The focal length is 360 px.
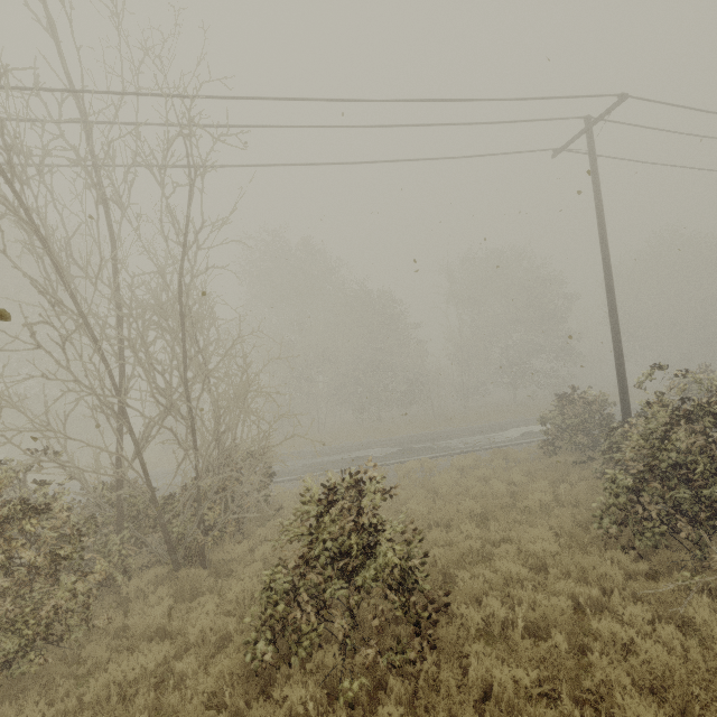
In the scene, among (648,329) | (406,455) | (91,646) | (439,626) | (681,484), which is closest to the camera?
(439,626)

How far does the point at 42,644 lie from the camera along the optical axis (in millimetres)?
5777

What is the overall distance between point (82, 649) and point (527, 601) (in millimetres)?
7683

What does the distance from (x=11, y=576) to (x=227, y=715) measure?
12.6 ft

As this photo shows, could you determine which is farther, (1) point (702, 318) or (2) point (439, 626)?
(1) point (702, 318)

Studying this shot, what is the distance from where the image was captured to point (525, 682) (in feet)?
14.7

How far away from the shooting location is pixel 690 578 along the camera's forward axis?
6.78 metres

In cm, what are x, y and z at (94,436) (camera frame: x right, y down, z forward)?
(-2011, 594, 2733)

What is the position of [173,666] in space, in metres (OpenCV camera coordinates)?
(-2.94, 4.88, 5.68)

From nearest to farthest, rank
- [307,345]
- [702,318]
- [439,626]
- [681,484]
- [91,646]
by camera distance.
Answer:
[439,626] → [91,646] → [681,484] → [307,345] → [702,318]

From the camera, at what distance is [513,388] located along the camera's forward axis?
3441 centimetres

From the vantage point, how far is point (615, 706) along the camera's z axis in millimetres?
4148

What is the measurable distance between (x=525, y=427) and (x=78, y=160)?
947 inches

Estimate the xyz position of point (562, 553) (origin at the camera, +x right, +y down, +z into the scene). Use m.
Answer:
(4.43, 4.24, 7.77)

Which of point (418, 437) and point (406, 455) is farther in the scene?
point (418, 437)

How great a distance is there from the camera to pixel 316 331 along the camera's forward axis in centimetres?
3050

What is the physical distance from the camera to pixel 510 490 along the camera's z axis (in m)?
11.9

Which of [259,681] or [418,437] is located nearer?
[259,681]

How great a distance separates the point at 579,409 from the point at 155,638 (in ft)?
50.9

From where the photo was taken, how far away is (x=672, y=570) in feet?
21.9

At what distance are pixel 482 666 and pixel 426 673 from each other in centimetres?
77
